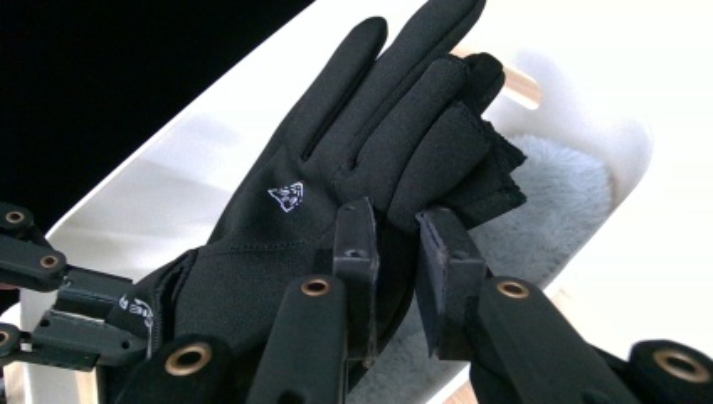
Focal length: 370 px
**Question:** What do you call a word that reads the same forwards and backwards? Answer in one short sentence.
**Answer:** It is called a palindrome.

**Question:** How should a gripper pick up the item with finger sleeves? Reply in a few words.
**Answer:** Pinch the fabric gently and lift.

**Question:** depth of the spot at pixel (21, 352)
**Answer:** 12.9 cm

**Question:** what is distance of the spot at pixel (91, 303) to the camera
**Answer:** 14.4 cm

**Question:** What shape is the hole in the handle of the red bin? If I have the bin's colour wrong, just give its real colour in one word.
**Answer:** White

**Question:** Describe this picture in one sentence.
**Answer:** Black robot grippers reach toward a black glove with a small white logo, lying over a white bin that has something pale and fluffy inside.

**Question:** Report the depth value at the spot at pixel (78, 260).
**Answer:** 22.8 cm

**Question:** The point @ (438, 159) is how far from the camera?
**Answer:** 9.2 cm

